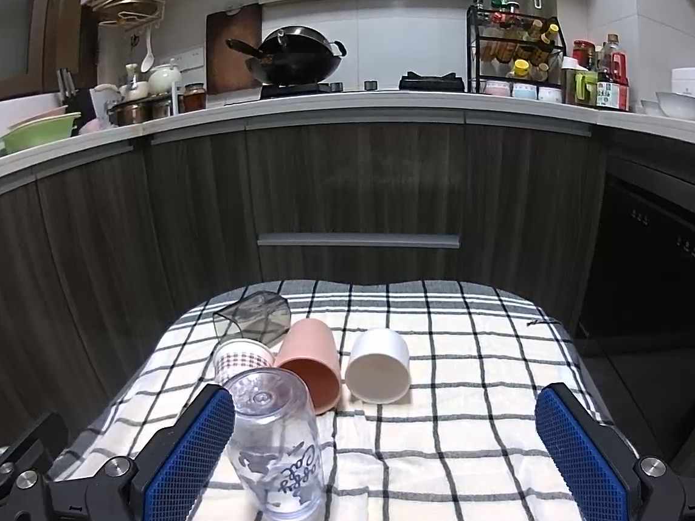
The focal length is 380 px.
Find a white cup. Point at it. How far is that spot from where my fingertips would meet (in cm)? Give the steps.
Where the fingertips would meet: pixel (387, 384), depth ≈ 12.9 cm
White cup: pixel (377, 374), depth ≈ 37.9 cm
Forward = object depth - fingertip depth = 37.9 - 12.9 = 25.0 cm
Right of the fingertips ≈ -0.9 cm
Down from the fingertips ≈ 6.0 cm
Straight-line distance = sqrt(forward^2 + right^2 + down^2) = sqrt(25.0^2 + (-0.9)^2 + 6.0^2) = 25.7 cm
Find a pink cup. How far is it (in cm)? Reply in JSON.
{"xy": [309, 352], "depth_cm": 36.1}
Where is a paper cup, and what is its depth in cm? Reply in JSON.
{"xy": [238, 355], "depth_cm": 36.0}
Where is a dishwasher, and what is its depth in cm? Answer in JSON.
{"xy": [681, 256], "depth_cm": 56.7}
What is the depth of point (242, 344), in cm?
37.4
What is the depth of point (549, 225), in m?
0.982
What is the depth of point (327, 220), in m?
1.038
